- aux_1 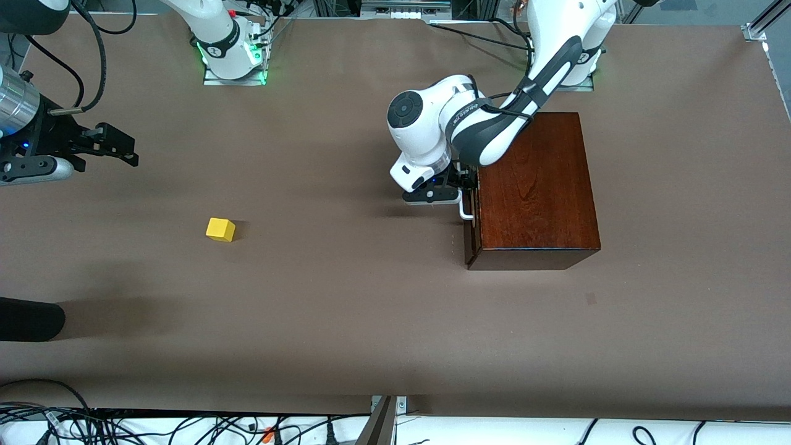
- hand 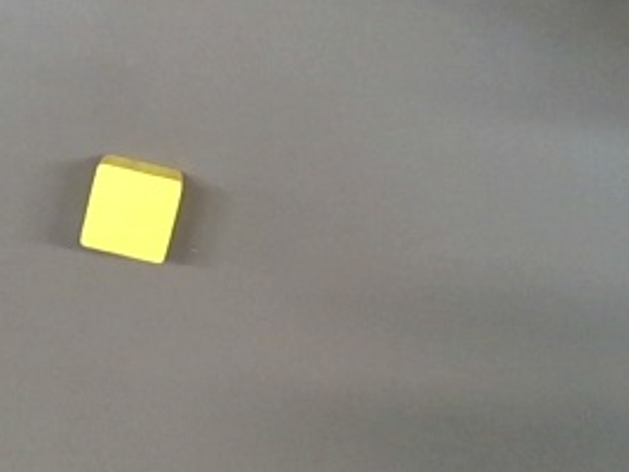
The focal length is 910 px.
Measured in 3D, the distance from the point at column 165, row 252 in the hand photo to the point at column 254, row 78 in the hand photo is 4.7 inches.
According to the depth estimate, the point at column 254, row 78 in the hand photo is 21.6 inches from the camera.
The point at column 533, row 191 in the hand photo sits 23.1 inches from the camera.
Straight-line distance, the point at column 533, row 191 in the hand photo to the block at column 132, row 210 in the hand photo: 9.7 inches.
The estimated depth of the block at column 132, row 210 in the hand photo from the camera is 20.0 inches.
